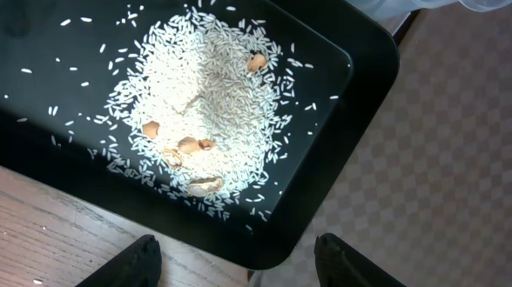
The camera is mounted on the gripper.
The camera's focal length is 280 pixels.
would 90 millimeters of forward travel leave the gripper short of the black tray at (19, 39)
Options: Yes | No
Yes
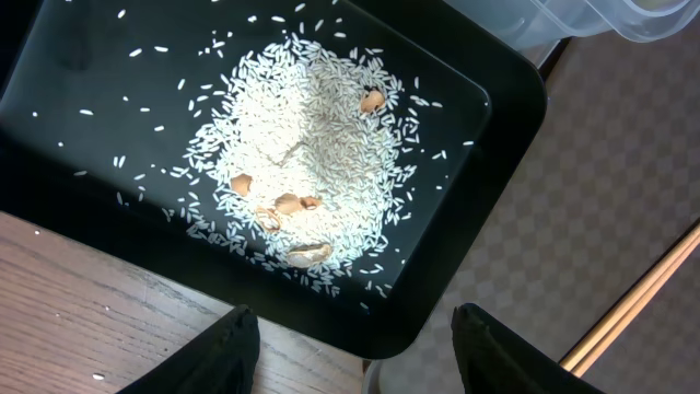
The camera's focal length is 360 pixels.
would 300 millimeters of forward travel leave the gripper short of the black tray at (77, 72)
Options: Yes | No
No
